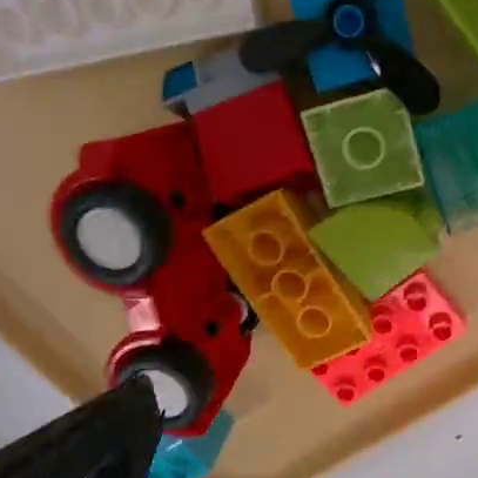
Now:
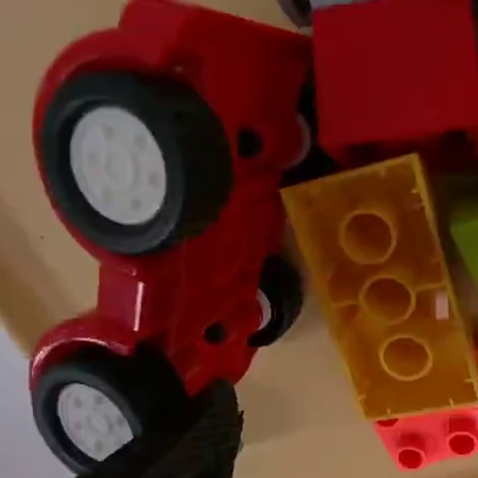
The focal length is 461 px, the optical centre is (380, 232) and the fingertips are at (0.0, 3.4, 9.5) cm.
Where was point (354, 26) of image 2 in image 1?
[217, 121]
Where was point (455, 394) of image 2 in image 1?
[353, 339]
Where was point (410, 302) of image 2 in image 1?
[305, 284]
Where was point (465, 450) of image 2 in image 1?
[379, 378]
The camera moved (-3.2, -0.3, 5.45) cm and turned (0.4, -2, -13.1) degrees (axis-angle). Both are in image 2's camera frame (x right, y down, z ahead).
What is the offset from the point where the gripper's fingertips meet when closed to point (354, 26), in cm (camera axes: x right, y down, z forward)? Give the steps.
In image 1: (217, 121)
Lens distortion: small
Without the rotation = (217, 121) rotated by (-0.4, 2, 13.1) degrees = (264, 94)
Parallax in x = 264 - 354 = -90 px
Pixels from centre = 264 - 380 = -116 px
Depth = (focal length · move right - pixels from centre · move ahead) / parallax = (461 · (-3.2) - (-116) · 5.45) / (-90) = (-1475.2 - (-632.2)) / (-90) = -843 / (-90) = 9.4 cm
Right of the camera = (x - centre x) · depth / focal length = (354 - 380) · 9.4 / 461 = -0.5 cm
Down from the camera = (y - centre y) · depth / focal length = (26 - 232) · 9.4 / 461 = -4.2 cm
From the fingertips = (right, down, depth) - fingertips = (-0.5, -4.2, 9.4) - (0.0, 3.4, 9.5) = (-0.5, -7.6, -0.1) cm
Between the fingers? no
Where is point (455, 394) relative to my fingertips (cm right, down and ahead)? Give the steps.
In image 1: (353, 339)
Lens distortion: small
Without the rotation = (353, 339) rotated by (-0.4, 2, 13.1) degrees = (345, 335)
Parallax in x = 345 - 455 = -110 px
Pixels from centre = 345 - 380 = -35 px
Depth = (focal length · move right - pixels from centre · move ahead) / parallax = (461 · (-3.2) - (-35) · 5.45) / (-110) = (-1475.2 - (-190.75)) / (-110) = -1284.45 / (-110) = 11.7 cm
Right of the camera = (x - centre x) · depth / focal length = (455 - 380) · 11.7 / 461 = 1.9 cm
Down from the camera = (y - centre y) · depth / focal length = (394 - 232) · 11.7 / 461 = 4.1 cm
From the fingertips = (right, down, depth) - fingertips = (1.9, 4.1, 11.7) - (0.0, 3.4, 9.5) = (1.9, 0.7, 2.2) cm
Between the fingers? no
